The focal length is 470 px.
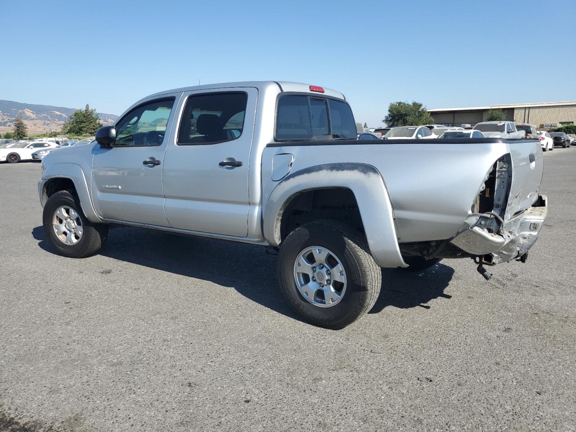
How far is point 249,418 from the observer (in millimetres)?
2646

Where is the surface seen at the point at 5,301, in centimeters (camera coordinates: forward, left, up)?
(440, 265, -80)

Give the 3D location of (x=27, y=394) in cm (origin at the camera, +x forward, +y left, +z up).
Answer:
(288, 160, -109)

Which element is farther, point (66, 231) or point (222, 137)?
point (66, 231)

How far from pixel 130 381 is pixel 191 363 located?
42cm

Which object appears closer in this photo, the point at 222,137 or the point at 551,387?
the point at 551,387

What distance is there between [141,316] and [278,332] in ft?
4.01

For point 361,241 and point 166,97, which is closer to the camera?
point 361,241

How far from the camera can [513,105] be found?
72250 mm

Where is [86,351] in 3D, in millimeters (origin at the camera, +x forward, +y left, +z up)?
(3414, 1466, -988)

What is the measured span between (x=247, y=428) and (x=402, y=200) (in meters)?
1.82

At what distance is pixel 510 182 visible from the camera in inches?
131

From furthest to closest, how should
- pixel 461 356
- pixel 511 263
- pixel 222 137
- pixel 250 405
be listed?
1. pixel 511 263
2. pixel 222 137
3. pixel 461 356
4. pixel 250 405

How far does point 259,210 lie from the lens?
13.6 feet

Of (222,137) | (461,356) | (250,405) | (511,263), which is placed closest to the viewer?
(250,405)

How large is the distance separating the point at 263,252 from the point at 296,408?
341cm

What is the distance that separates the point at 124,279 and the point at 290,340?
2287mm

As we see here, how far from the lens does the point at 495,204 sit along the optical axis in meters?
3.44

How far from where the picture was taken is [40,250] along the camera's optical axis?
20.5 feet

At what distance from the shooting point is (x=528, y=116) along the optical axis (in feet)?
233

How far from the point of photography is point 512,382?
2990mm

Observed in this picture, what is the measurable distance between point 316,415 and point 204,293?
2206 millimetres

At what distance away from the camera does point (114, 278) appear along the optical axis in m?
5.07
